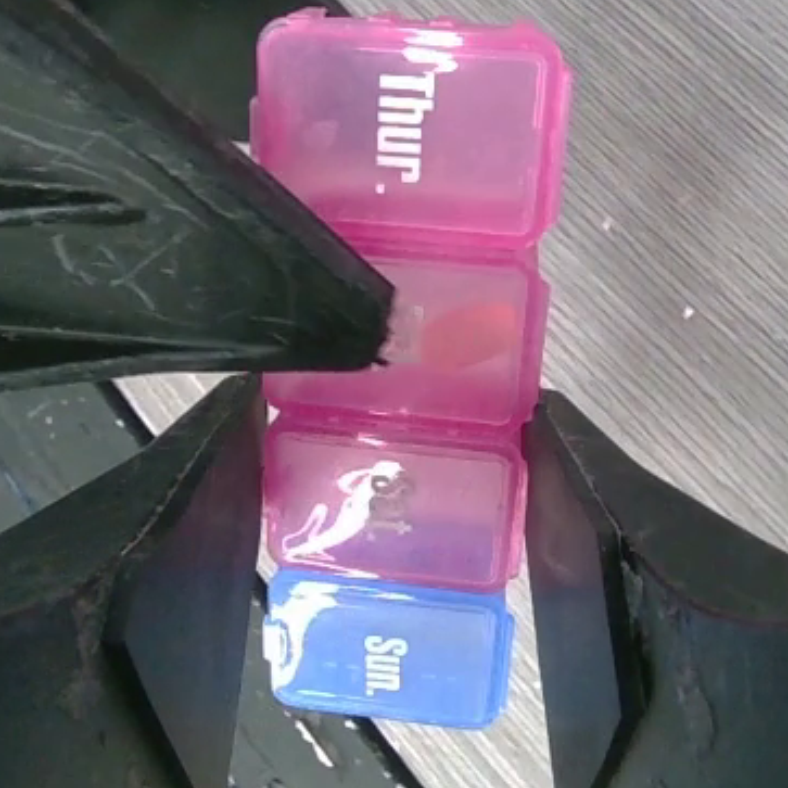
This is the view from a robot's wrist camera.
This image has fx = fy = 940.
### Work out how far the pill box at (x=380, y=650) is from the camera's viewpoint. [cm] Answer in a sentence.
In camera coordinates, the pill box at (x=380, y=650) has a depth of 14.6 cm.

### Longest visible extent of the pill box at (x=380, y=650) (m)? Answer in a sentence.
From one end to the other, the pill box at (x=380, y=650) is roughly 0.038 m.

